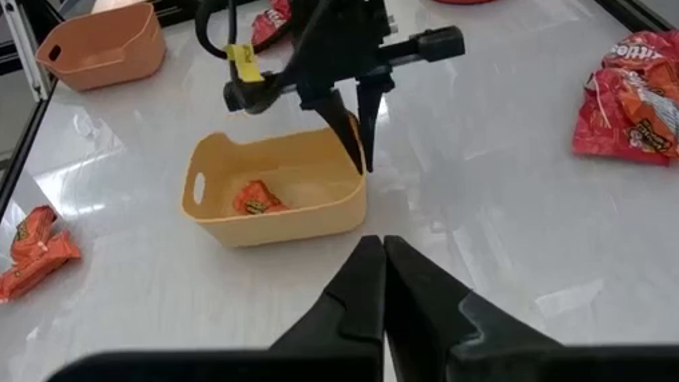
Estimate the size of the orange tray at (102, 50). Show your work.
True size ≈ 16.6 cm
Opposite edges: (40, 63), (162, 35)
Apparent size = √((162 - 40)² + (63 - 35)²) = 125 px
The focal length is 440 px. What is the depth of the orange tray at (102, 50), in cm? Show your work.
Distance from the camera = focal length · true size / apparent size = 440 · 16.6 / 125 = 58.4 cm
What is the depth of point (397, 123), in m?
0.446
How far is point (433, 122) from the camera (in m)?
0.437
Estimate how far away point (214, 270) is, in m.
0.378
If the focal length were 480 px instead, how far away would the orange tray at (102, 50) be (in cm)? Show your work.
Distance from the camera = focal length · true size / apparent size = 480 · 16.6 / 125 = 63.7 cm
